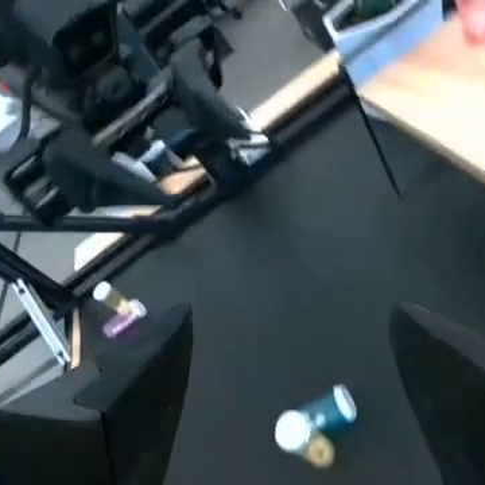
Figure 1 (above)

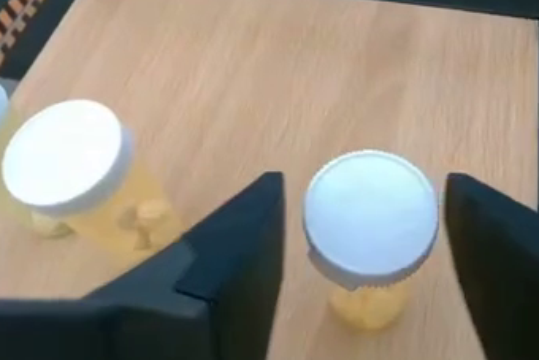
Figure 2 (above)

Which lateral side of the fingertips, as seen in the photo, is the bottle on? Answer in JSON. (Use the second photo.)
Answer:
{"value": "left"}
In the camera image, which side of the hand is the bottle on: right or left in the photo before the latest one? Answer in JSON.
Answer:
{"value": "right"}
